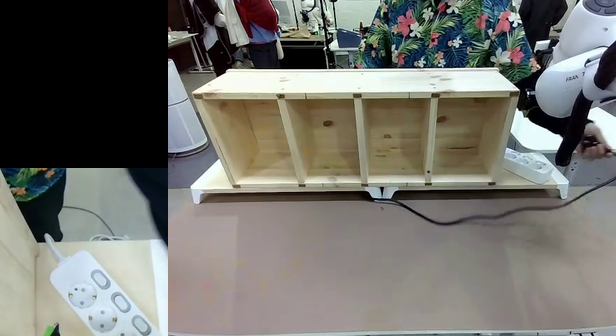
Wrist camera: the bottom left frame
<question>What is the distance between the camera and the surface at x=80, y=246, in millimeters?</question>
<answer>388</answer>
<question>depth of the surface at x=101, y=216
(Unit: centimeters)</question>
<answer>145.7</answer>
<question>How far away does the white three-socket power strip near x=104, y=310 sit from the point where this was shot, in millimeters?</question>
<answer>318</answer>
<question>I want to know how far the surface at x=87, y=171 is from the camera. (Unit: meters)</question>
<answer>1.572</answer>
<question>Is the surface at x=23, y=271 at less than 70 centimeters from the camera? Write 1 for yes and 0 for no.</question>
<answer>1</answer>
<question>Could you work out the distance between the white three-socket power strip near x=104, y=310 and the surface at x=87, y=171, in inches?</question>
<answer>55.0</answer>
